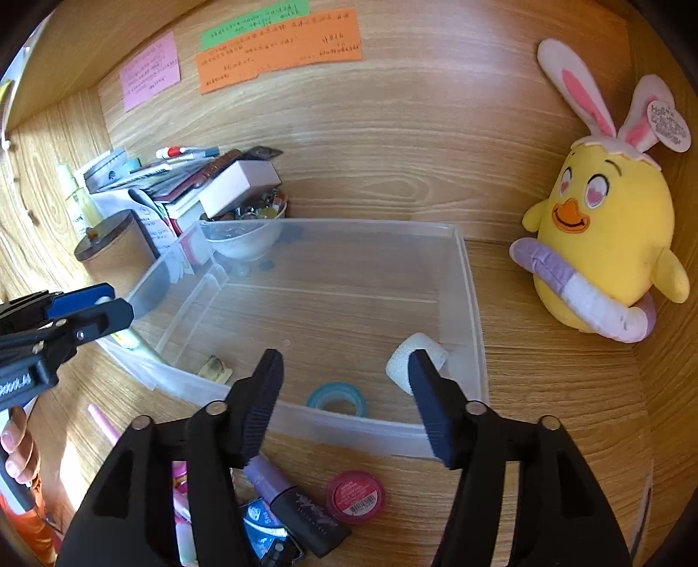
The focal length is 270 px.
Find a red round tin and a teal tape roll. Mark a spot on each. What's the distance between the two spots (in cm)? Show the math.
Red round tin: at (356, 495), depth ≈ 12.3 cm
Teal tape roll: at (336, 395), depth ≈ 16.6 cm
Difference in the image plane ≈ 5.2 cm
Depth difference = 16.6 - 12.3 = 4.3 cm
Straight-line distance = √(difference in the image plane² + depth difference²) = √(5.2² + 4.3²) = 6.7 cm
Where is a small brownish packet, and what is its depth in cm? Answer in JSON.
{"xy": [214, 369], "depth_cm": 18.9}
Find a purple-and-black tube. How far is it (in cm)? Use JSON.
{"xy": [296, 501], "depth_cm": 11.2}
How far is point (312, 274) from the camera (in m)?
0.265
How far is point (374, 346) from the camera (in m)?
0.212
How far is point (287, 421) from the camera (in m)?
0.127
